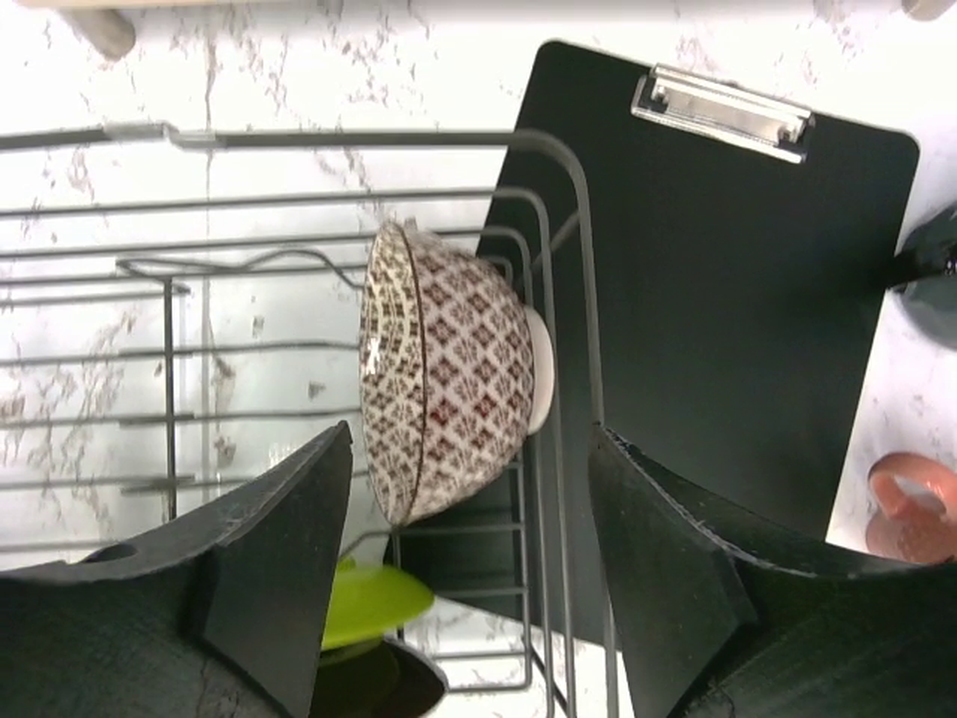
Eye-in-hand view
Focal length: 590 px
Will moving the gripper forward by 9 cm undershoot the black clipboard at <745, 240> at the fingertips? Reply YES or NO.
YES
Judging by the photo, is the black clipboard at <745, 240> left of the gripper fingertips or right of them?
Right
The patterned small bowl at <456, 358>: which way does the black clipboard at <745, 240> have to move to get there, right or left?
Left
